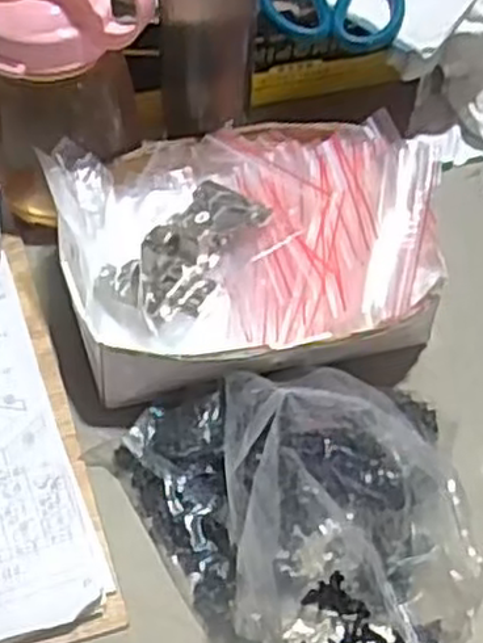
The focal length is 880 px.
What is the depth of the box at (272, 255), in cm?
60.4
